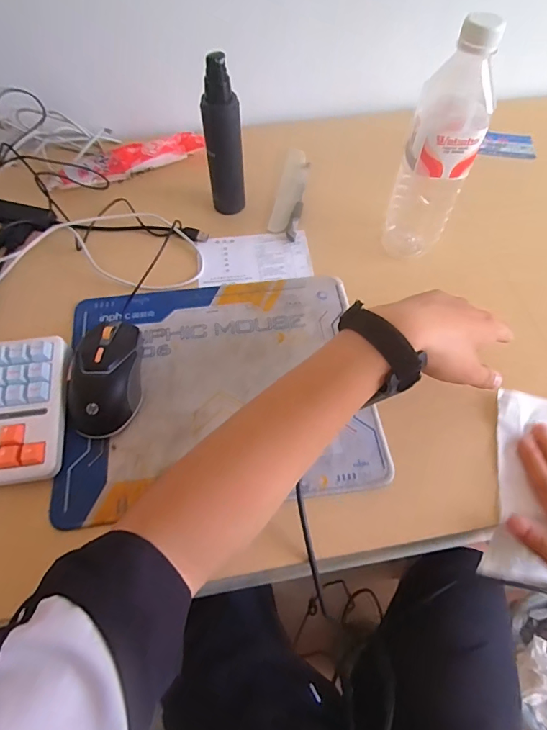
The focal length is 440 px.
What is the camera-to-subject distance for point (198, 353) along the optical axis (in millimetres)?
452

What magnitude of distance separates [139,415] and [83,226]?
0.27 m

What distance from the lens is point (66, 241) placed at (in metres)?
0.53

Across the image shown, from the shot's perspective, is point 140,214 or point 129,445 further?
point 140,214

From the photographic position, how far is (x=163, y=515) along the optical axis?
289 millimetres

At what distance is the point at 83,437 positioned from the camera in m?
0.40

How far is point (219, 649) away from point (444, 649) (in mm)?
252

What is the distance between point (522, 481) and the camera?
381 mm

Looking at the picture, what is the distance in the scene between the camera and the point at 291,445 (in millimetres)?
302

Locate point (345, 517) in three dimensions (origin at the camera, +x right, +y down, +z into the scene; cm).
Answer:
(6.7, 14.1, 40.5)

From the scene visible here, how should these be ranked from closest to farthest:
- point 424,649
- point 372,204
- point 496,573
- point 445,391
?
point 496,573 → point 445,391 → point 424,649 → point 372,204

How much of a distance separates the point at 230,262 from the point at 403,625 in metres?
0.47

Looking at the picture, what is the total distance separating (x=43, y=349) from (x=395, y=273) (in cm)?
38.2

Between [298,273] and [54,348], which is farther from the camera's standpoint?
[298,273]

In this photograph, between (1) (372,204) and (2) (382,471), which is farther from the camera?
(1) (372,204)

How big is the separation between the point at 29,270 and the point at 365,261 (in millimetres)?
394

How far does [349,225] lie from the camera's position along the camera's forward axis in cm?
54.5

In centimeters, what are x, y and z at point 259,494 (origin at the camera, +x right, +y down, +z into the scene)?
(-1.0, 9.0, 30.3)

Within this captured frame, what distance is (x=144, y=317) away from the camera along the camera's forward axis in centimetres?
47.9

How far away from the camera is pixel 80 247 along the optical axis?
1.708ft

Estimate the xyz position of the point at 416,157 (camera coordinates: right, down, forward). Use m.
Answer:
(0.138, -0.201, 0.424)

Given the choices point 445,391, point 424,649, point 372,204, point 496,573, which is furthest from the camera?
point 372,204

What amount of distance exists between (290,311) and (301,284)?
0.04 m
